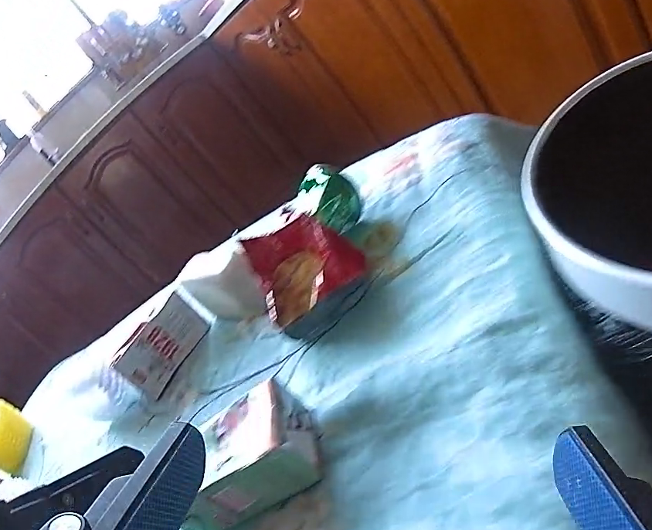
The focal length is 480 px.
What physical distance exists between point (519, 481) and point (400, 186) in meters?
0.239

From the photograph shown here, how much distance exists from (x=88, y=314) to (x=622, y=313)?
1.517 metres

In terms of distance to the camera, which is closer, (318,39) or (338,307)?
(338,307)

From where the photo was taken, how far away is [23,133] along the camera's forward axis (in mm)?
1579

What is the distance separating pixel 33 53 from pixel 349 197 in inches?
78.40

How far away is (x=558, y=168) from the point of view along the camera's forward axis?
8.72 inches

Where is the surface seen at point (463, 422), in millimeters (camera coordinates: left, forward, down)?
(-50, 164, 58)

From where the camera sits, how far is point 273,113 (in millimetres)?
1495

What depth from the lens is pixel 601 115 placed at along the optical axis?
231 millimetres

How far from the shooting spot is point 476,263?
22.1cm

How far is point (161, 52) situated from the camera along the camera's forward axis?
5.325ft

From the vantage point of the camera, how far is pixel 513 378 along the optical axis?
16.3cm

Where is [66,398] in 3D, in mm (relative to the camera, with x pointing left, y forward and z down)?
(358, 560, 172)

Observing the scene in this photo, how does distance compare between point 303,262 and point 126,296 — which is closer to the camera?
point 303,262

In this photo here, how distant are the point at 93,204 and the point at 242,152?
1.669ft

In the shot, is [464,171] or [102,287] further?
[102,287]

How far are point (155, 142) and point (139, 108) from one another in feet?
0.412

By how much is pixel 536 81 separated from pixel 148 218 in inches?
46.31

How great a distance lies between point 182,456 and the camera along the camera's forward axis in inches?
4.10

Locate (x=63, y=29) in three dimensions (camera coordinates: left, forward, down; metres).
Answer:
(1.143, 1.632, -1.011)

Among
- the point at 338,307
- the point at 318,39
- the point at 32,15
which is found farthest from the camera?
the point at 32,15

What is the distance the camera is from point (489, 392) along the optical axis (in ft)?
0.542

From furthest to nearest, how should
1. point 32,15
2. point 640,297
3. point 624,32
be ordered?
point 32,15 > point 624,32 > point 640,297
